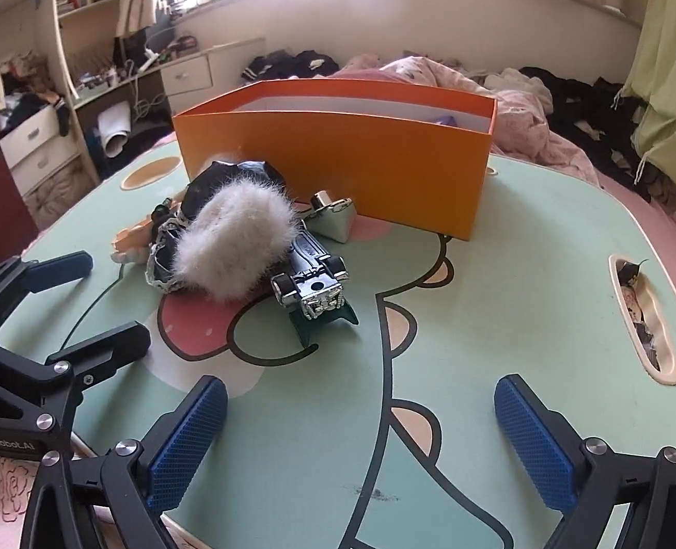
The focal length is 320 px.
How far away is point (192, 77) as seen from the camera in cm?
116.4

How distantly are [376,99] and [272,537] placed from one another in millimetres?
308

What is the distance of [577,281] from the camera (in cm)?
14.6

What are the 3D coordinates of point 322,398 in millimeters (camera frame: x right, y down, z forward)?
(-6, 46, 112)

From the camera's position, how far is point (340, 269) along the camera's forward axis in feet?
0.41

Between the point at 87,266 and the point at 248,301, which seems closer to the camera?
the point at 248,301

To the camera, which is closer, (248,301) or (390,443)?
(390,443)

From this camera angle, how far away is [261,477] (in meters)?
0.09

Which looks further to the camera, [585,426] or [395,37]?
[395,37]

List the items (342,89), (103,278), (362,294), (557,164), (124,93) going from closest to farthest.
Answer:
(362,294) → (103,278) → (342,89) → (557,164) → (124,93)

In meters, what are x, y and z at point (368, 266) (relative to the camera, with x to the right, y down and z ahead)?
(0.016, -0.004, 0.164)

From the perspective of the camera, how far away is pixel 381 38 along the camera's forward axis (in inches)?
42.46

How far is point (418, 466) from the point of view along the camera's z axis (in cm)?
9.0

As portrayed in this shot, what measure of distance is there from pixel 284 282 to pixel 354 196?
91 mm

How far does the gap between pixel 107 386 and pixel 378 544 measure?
13.3cm

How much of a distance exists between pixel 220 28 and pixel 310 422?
197.1 cm

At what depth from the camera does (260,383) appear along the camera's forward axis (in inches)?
4.62

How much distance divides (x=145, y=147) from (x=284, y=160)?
5.480 feet

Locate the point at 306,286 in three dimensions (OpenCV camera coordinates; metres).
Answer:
(-0.012, 0.005, 0.119)

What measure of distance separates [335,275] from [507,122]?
0.62 m

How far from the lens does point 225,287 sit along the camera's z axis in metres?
0.12

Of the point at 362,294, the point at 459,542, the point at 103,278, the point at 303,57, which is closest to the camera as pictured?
the point at 459,542

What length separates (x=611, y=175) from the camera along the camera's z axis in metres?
0.65
